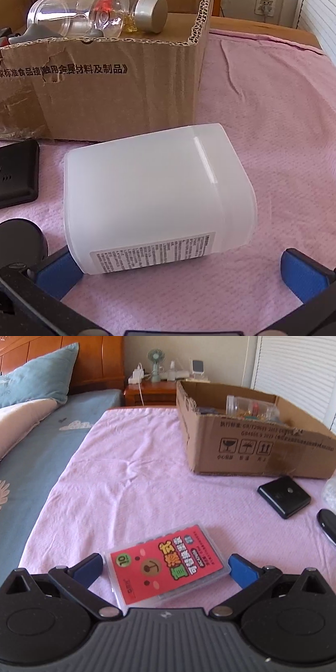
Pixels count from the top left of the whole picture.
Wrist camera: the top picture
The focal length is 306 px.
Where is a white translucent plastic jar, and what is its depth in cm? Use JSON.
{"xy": [153, 192], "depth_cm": 12.7}
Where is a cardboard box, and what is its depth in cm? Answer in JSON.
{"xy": [79, 90], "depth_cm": 16.6}
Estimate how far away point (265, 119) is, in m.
0.228
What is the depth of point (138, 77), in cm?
15.8
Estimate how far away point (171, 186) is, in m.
0.128
